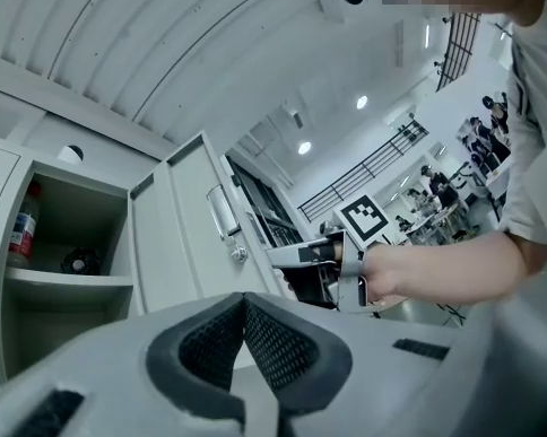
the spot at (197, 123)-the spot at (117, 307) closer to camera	The spot at (117, 307).
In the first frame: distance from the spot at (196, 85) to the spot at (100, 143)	82.0 centimetres.
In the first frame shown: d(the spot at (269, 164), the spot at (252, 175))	73.1 centimetres.
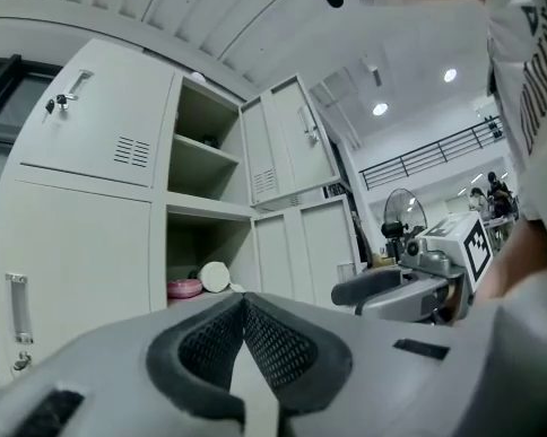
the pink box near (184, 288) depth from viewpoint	37.5 centimetres.
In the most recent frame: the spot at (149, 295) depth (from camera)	23.6 centimetres.
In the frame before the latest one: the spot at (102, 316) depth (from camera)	34.3 centimetres.
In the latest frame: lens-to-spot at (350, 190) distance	505.9 centimetres.
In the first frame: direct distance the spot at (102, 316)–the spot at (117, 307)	16.3 centimetres.
